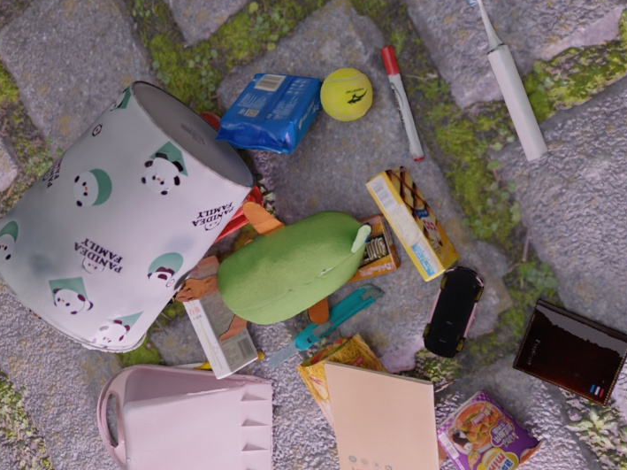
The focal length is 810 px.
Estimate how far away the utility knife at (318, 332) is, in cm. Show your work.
Opposite edges: (267, 365), (378, 287)
Physical span parallel to the image plane ≈ 18.4 cm
Span in pixels = √((378 - 267)² + (365 - 287)²) = 136 px
Depth = focal length × physical span / span in pixels = 810 × 18.4 / 136 = 109.6 cm
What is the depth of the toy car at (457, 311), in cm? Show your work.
Opposite edges: (468, 267), (438, 356)
Physical span parallel to the image plane ≈ 11.7 cm
Span in pixels = √((468 - 438)² + (356 - 267)²) = 94 px
Depth = focal length × physical span / span in pixels = 810 × 11.7 / 94 = 100.8 cm
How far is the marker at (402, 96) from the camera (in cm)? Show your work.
Opposite edges: (385, 46), (419, 160)
Physical span parallel to the image plane ≈ 14.8 cm
Span in pixels = √((419 - 385)² + (160 - 46)²) = 119 px
Depth = focal length × physical span / span in pixels = 810 × 14.8 / 119 = 100.7 cm
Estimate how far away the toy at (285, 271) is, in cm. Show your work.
Opposite edges: (324, 211), (224, 340)
Physical span parallel to the image plane ≈ 20.2 cm
Span in pixels = √((324 - 224)² + (340 - 211)²) = 163 px
Depth = focal length × physical span / span in pixels = 810 × 20.2 / 163 = 100.4 cm
